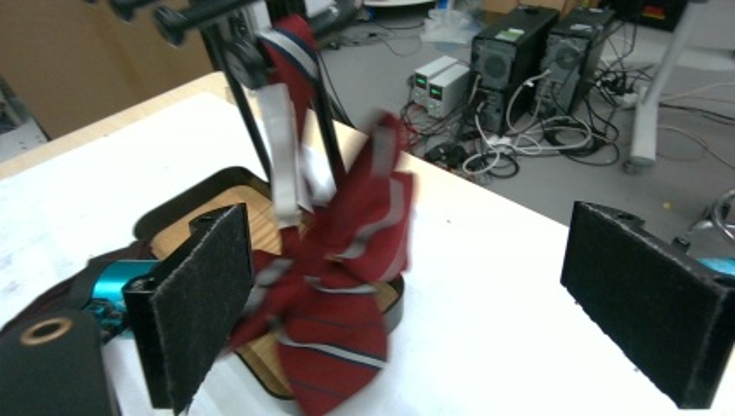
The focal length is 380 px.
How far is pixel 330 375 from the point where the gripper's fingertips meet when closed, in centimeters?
10.4

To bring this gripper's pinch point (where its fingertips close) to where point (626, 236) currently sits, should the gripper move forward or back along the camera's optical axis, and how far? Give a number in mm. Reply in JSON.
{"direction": "back", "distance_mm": 33}

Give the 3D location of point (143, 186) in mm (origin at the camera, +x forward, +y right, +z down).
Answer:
(366, -219, -20)

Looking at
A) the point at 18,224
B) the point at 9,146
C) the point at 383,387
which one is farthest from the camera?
the point at 9,146

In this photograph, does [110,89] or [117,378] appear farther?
[110,89]

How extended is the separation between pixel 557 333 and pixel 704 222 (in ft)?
3.89

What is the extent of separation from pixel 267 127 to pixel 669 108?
6.278 feet

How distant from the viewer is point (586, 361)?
212mm

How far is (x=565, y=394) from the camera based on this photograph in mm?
201

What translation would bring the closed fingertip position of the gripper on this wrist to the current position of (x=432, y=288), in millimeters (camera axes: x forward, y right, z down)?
(144, 35, 49)

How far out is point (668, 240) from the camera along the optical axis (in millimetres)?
1054

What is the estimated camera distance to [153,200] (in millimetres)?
350

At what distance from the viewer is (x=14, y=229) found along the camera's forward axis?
1.102 ft

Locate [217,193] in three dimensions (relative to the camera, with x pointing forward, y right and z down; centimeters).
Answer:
(32.9, -13.1, -1.2)

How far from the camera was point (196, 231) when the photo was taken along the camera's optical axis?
0.08m

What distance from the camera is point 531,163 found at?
1.34 meters

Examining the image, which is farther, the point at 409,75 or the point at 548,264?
the point at 409,75

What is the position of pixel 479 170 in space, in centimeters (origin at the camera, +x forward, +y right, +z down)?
(132.9, 39.4, -12.8)

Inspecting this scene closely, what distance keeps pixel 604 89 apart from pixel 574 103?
29.5 centimetres

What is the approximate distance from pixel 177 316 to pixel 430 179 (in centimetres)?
29.7

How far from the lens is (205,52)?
1.81m

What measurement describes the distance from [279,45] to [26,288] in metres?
0.32

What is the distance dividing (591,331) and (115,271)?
0.25 m

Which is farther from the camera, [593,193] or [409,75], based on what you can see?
[409,75]

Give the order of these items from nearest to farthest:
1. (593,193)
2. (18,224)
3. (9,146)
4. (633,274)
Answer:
(633,274) → (18,224) → (593,193) → (9,146)

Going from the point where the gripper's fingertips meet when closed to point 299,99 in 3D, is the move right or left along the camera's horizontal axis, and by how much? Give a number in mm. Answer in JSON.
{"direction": "left", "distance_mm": 30}

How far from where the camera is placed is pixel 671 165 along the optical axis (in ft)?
4.16
